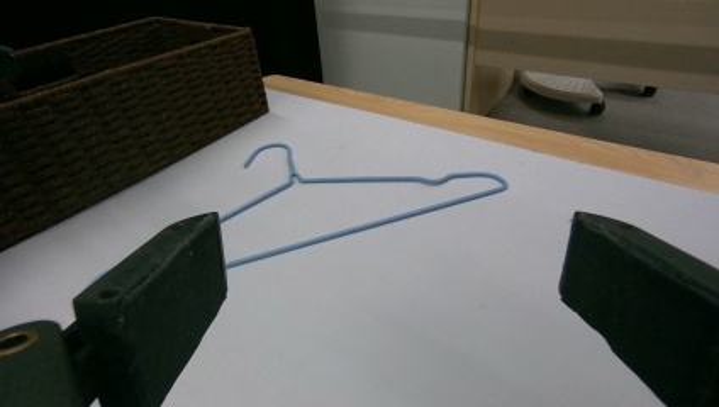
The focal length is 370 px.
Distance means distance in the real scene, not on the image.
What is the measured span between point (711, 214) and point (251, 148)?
0.472 m

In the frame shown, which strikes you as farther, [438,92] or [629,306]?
[438,92]

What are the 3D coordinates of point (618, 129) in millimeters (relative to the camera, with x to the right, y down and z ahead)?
(1089, -308, 1537)

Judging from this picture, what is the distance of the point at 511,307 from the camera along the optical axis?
25.6 cm

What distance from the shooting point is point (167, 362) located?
68 millimetres

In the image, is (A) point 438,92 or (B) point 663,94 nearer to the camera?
(A) point 438,92

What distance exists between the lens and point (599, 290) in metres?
0.082

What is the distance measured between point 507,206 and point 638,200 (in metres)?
0.113

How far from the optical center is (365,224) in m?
0.340

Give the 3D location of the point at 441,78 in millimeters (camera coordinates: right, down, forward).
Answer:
(345, -518, 1533)

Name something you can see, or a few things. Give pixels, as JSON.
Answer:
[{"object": "hanger", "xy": [294, 178]}]

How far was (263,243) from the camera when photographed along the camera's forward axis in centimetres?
33.3

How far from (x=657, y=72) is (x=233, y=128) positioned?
127.7 cm

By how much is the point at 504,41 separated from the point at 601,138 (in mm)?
585

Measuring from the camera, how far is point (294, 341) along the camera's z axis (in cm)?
25.3

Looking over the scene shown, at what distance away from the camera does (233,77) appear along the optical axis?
49.2 cm

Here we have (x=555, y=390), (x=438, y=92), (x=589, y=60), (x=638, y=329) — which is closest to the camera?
(x=638, y=329)

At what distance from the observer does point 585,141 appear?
444mm
